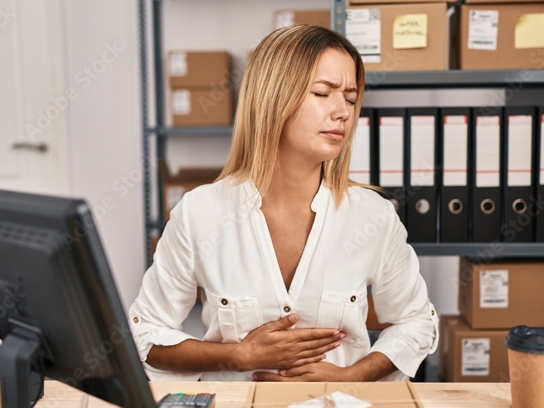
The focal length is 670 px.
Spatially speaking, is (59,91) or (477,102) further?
(59,91)

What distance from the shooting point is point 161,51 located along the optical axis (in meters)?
2.85

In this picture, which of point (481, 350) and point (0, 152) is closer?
point (481, 350)

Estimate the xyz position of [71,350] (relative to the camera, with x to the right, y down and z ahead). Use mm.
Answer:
(-246, 179, 824)

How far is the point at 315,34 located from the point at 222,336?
668 mm

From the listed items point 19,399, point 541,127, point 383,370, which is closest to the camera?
point 19,399

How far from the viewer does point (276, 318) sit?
1.40 m

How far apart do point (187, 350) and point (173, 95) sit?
1.46 m

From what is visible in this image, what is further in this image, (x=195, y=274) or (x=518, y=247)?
(x=518, y=247)

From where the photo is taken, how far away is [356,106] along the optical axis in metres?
1.55

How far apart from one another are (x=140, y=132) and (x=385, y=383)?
2152 mm

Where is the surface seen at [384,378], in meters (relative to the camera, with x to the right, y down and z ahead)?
(0.23, 0.36, 1.37)

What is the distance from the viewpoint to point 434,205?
1974 mm

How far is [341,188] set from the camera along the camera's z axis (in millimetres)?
1492

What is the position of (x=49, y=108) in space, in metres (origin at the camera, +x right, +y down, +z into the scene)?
(-0.97, -0.41, 2.98)

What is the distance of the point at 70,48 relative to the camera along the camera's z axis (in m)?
2.94

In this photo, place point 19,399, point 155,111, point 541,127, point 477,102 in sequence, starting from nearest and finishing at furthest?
point 19,399
point 541,127
point 477,102
point 155,111

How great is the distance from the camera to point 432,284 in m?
2.47

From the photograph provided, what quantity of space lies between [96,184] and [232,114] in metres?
0.74

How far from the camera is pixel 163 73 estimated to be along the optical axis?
9.32ft

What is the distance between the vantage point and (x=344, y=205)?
1481 millimetres

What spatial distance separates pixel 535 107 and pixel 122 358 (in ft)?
5.04

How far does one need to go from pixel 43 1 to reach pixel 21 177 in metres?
0.76
